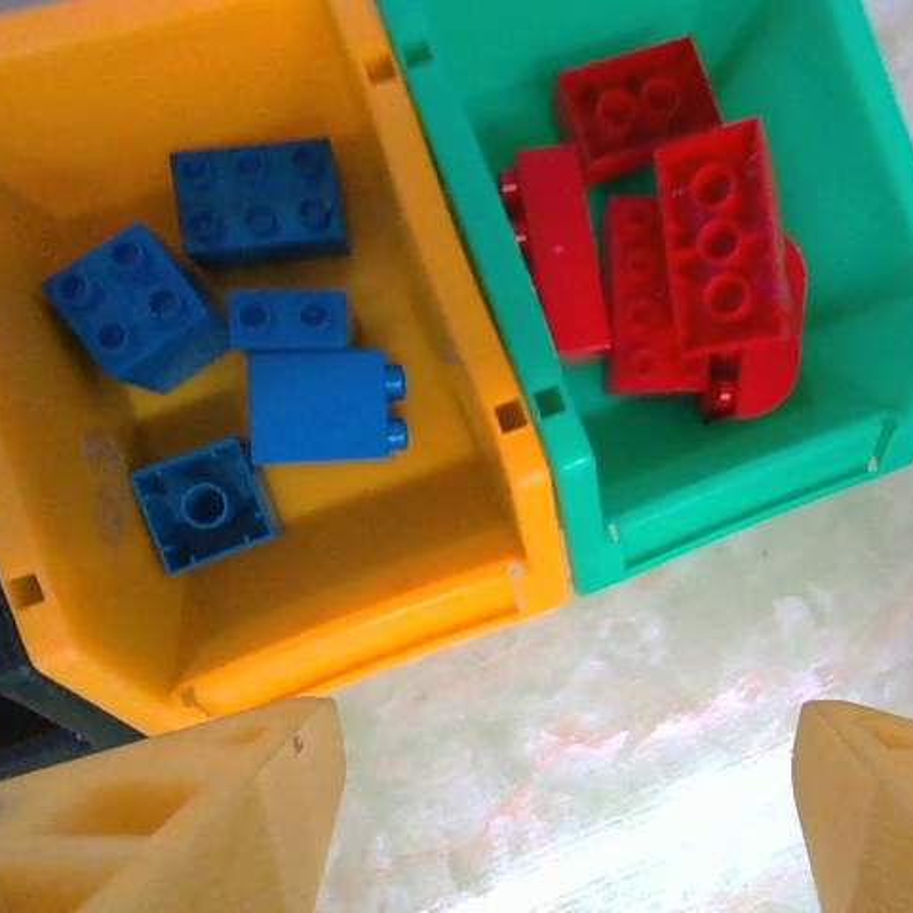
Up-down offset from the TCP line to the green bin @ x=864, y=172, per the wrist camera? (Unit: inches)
up by 1.6
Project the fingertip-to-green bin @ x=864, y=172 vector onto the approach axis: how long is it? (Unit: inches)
5.9
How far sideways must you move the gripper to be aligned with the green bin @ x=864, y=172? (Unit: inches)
right by 3.1
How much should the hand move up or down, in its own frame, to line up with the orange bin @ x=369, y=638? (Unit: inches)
down by 2.9
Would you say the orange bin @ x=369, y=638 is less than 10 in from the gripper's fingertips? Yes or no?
yes
